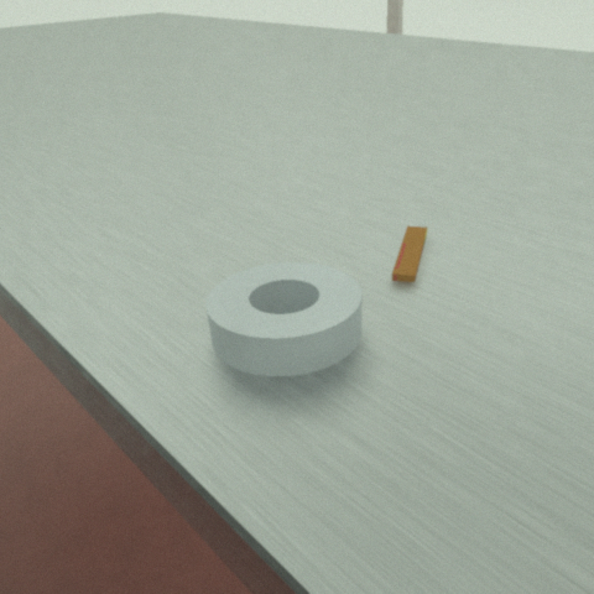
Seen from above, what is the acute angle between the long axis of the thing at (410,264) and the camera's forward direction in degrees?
18°
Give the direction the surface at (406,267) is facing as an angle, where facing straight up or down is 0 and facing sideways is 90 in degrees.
0°
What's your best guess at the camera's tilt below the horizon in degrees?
29°
